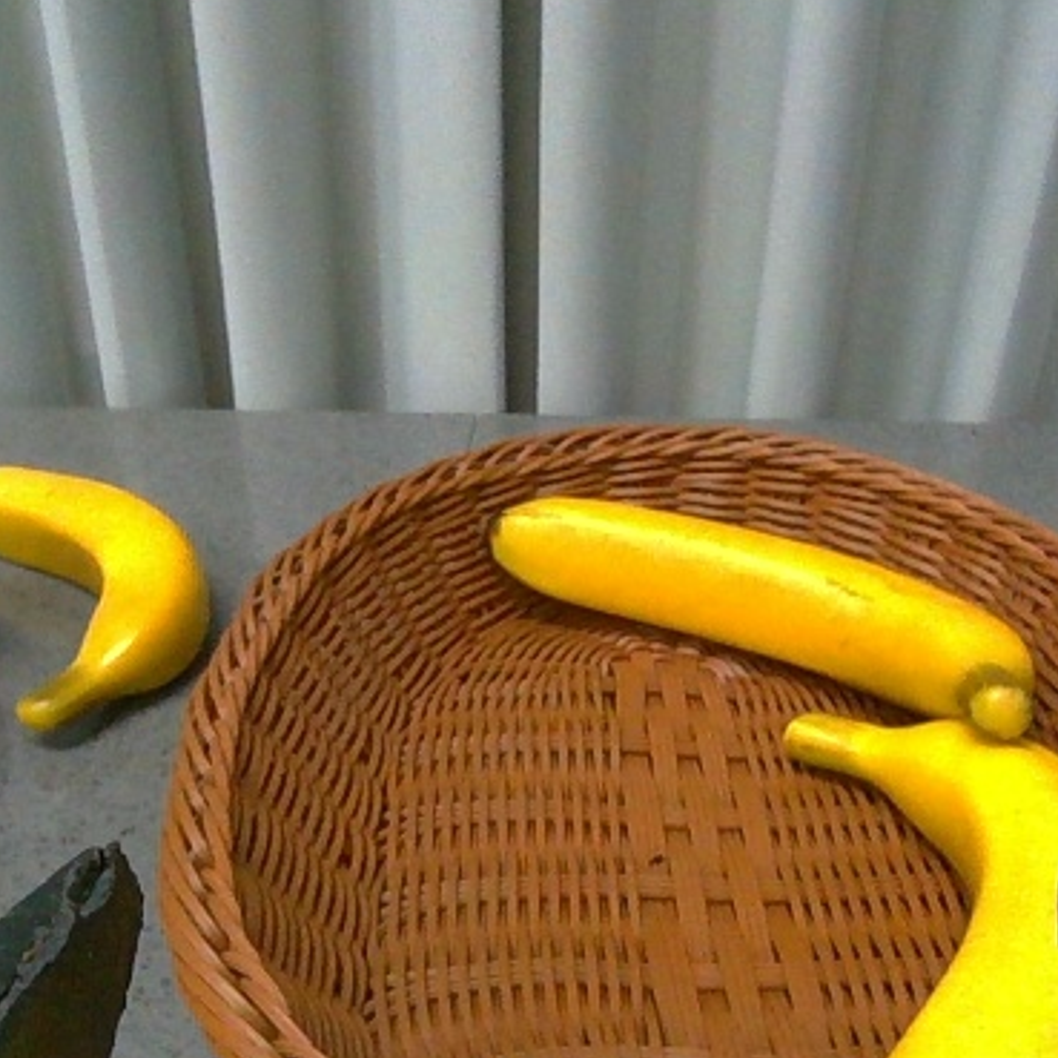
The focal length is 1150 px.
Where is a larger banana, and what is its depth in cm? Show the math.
Position in the image: (818, 609)
Endpoints: (502, 513), (1030, 679)
Span in the image = √((1030 − 502)² + (679 − 513)²) = 553 px
Actual span ≈ 17.5 cm
Depth = focal length × actual span ÷ span in the image = 1150 × 17.5 ÷ 553 = 36.4 cm
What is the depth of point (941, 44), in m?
0.56
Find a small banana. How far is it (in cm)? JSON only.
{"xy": [84, 531], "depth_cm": 44.5}
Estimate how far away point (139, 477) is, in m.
0.56
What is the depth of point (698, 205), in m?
0.60
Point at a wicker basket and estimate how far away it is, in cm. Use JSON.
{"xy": [557, 967], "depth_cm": 27.9}
